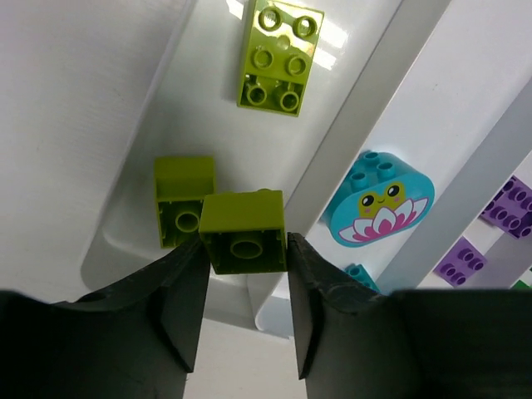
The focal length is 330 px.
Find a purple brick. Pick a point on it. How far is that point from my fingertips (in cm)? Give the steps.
Where the fingertips would meet: at (247, 239), depth ≈ 14.9 cm
Purple brick: at (462, 261), depth ≈ 23.5 cm
Forward = object depth − fingertip depth = 23.5 − 14.9 = 8.6 cm
Right of the fingertips ≈ 15.3 cm
Down from the fingertips ≈ 2.6 cm
Distance = √(forward² + right² + down²) = √(8.6² + 15.3² + 2.6²) = 17.7 cm
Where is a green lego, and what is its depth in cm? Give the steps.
Position in the image: (281, 29)
Edge pixels: (242, 50), (311, 63)
Apparent size = √((311 − 242)² + (63 − 50)²) = 70 px
True size ≈ 3.2 cm
Depth = focal length × true size / apparent size = 330 × 3.2 / 70 = 15.1 cm
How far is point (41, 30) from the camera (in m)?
0.145
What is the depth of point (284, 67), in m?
0.151
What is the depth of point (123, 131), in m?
0.172
